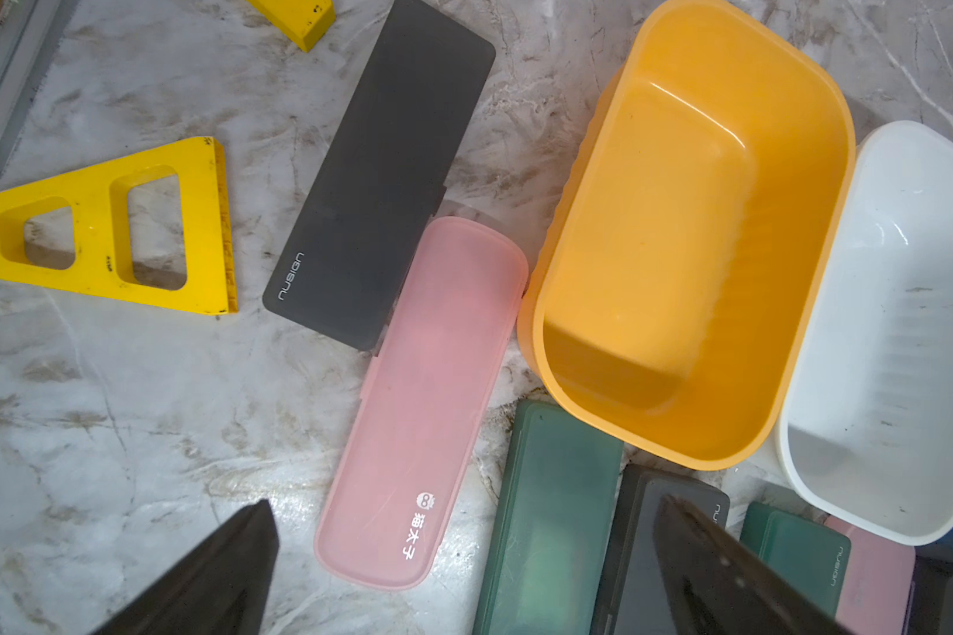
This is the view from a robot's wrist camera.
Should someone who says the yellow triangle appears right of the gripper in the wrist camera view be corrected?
Yes

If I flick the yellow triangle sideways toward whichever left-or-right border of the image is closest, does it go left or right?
Left

